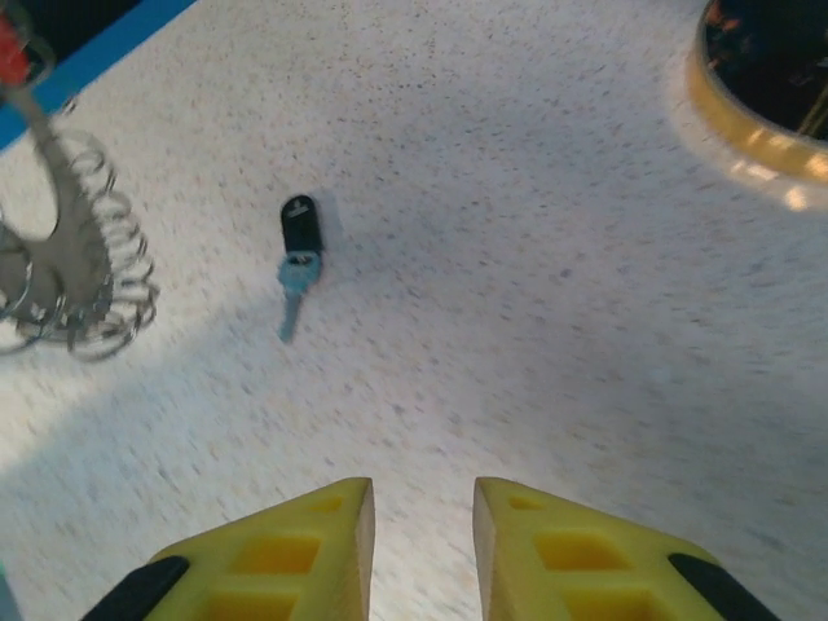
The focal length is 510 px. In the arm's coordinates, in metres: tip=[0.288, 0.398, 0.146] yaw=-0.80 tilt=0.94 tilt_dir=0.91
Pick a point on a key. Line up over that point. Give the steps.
Key: at (300, 271)
Where the gripper would land: (484, 541)
Offset right in the picture ≈ -0.090 m
Offset up in the picture ≈ 0.137 m
Picture right, in the arm's axes = (cos(yaw), sin(yaw)) = (cos(-0.80), sin(-0.80)) = (0.697, -0.717)
Picture up, in the arm's axes = (-sin(yaw), cos(yaw)) = (0.717, 0.697)
Move = offset right · picture right + offset up · picture up = -0.090 · (0.697, -0.717) + 0.137 · (0.717, 0.697) = (0.035, 0.160) m
Target = tip + move = (0.288, 0.398) + (0.035, 0.160) = (0.323, 0.558) m
Length of the move = √(0.035² + 0.160²) = 0.164 m
Lined up to begin with (within 0.02 m)? 0.164 ≥ 0.02, so no
